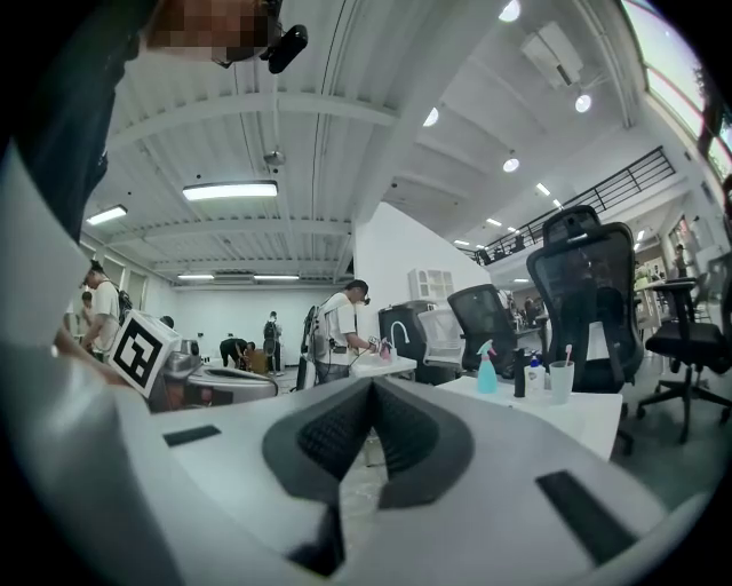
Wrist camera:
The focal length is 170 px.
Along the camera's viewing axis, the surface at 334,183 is 1.99 m out.
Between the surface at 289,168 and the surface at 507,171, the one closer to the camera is the surface at 289,168.
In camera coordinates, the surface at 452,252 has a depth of 4.05 m.
